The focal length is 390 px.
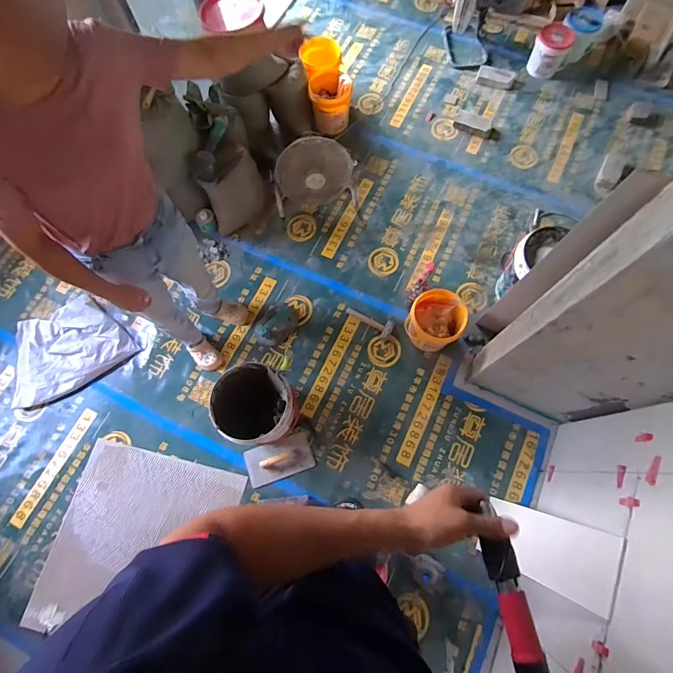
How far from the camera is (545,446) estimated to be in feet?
5.693

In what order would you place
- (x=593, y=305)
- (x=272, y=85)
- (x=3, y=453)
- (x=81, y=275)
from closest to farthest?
(x=593, y=305)
(x=81, y=275)
(x=3, y=453)
(x=272, y=85)

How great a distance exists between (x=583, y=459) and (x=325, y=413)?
105.5cm

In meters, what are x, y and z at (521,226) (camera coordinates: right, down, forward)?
(0.978, -0.580, 2.053)

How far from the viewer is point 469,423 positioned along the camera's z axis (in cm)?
177.6

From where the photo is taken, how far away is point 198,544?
0.331 meters

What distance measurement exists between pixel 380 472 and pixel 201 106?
1.883 m

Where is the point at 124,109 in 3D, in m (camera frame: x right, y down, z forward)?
(-0.476, -0.510, 0.871)

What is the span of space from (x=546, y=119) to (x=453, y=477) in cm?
204.3

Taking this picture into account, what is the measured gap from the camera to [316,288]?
1.983m

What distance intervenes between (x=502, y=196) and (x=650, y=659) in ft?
6.428

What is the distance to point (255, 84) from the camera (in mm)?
2023

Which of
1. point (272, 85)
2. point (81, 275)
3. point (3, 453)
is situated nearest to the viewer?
point (81, 275)

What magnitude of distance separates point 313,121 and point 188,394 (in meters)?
1.673

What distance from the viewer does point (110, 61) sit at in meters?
0.839

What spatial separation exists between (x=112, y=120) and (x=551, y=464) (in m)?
1.962

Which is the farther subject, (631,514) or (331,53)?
(331,53)

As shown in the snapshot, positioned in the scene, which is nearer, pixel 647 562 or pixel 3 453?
pixel 647 562

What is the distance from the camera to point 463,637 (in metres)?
1.537

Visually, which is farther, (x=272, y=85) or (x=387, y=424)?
(x=272, y=85)

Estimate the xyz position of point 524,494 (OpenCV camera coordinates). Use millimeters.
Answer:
(815, 686, 1684)

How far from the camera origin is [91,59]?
32.32 inches

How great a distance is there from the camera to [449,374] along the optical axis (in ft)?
6.033
